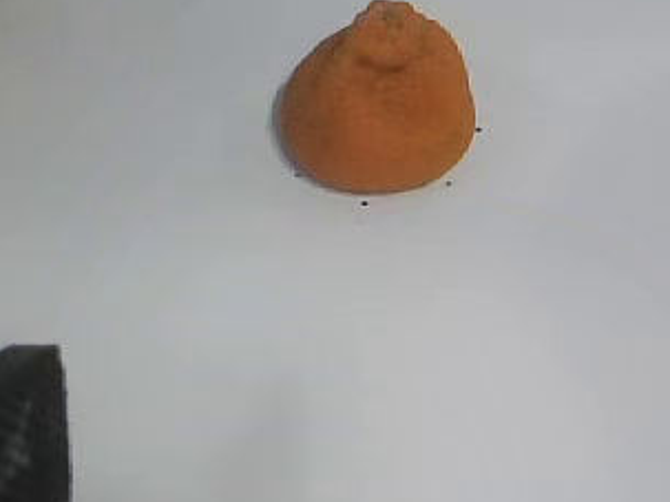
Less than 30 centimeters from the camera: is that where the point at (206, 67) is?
no
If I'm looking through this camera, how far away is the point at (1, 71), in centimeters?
53.1 centimeters
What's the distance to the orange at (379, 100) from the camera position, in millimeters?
442 millimeters
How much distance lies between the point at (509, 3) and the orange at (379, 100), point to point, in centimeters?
14.7 centimeters
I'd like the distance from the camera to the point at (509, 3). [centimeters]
55.4 centimeters
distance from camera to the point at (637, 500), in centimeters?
38.0 centimeters
